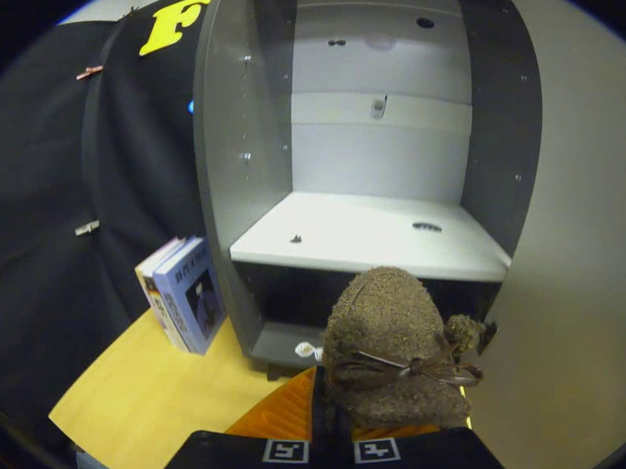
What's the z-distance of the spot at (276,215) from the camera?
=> Approximately 41 cm.
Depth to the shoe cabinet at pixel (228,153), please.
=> Approximately 28 cm.
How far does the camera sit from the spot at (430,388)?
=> Approximately 9 cm.
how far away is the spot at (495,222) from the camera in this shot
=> Approximately 32 cm.
